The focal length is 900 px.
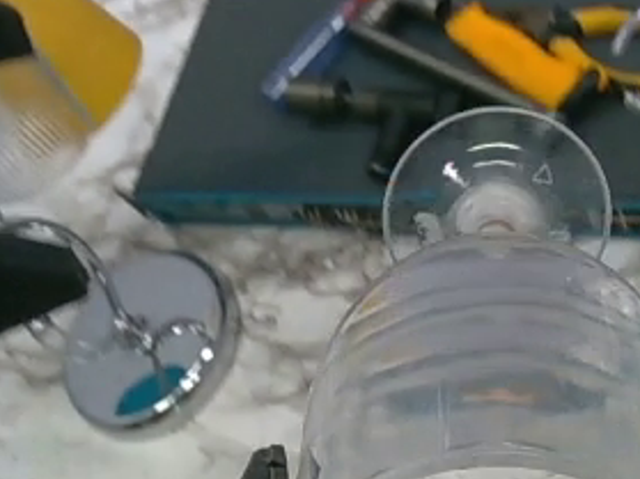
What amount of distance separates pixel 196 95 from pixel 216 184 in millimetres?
94

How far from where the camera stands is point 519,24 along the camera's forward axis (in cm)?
59.5

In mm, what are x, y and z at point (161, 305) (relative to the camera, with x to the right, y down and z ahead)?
(-118, 51, 681)

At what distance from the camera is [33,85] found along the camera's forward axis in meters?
0.414

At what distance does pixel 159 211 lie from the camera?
0.714 m

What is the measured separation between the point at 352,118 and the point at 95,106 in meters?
0.183

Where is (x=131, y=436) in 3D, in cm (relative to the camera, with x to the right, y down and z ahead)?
(-13.6, 14.3, 64.6)

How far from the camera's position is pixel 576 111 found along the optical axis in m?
0.545

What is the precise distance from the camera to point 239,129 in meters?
0.683

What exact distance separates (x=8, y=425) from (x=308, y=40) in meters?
0.376

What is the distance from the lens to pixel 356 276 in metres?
0.626

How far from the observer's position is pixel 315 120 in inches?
25.64

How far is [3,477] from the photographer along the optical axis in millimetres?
685

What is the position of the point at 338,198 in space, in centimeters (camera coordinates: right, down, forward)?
(1.3, -2.6, 61.0)

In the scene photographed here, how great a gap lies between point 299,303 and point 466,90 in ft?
0.606

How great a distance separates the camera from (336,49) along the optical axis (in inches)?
26.23
